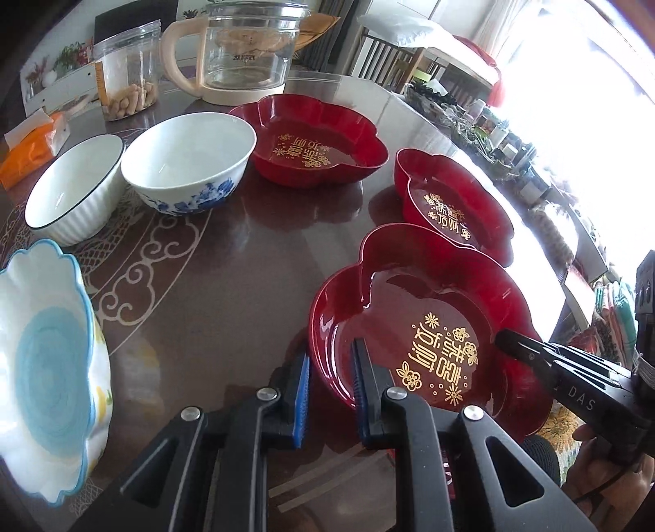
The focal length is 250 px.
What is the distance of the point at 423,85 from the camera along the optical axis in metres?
0.605

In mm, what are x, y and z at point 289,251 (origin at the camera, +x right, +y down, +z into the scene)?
(-33, -23, 196)

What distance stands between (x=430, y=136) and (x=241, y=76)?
14.29 inches

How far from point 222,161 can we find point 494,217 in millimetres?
324

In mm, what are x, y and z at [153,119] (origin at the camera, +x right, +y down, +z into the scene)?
(-256, -233, 237)

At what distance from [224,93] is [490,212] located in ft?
1.344

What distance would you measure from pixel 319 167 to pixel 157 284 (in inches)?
7.60

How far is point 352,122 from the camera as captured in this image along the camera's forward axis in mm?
275

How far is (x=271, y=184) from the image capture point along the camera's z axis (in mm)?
226

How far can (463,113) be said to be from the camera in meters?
0.719

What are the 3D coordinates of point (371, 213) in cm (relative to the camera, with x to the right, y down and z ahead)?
(4.0, -6.9, 24.4)

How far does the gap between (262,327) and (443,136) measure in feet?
1.724

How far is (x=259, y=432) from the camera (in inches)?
2.39

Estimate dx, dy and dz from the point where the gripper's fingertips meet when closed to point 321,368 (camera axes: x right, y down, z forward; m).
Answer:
(-0.005, 0.008, -0.013)

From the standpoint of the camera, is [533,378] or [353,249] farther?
[353,249]

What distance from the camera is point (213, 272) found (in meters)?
0.170

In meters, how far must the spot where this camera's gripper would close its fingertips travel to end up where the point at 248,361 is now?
0.058

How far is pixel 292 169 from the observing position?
0.190 meters

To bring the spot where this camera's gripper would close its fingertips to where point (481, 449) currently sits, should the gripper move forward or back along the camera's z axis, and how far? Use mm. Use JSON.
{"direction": "back", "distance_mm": 81}

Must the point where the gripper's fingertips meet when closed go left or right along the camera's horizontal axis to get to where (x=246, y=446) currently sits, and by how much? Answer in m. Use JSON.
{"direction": "left", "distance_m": 0.022}

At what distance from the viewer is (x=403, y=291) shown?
0.602 ft

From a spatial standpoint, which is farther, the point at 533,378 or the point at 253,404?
the point at 533,378

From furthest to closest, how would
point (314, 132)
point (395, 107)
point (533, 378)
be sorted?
point (395, 107) > point (314, 132) > point (533, 378)

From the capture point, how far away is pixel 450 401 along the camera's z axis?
151 millimetres

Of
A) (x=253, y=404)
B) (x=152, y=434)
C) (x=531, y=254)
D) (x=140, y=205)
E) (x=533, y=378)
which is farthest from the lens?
(x=531, y=254)

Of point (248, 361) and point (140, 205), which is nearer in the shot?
point (248, 361)

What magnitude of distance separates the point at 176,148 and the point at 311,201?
140mm
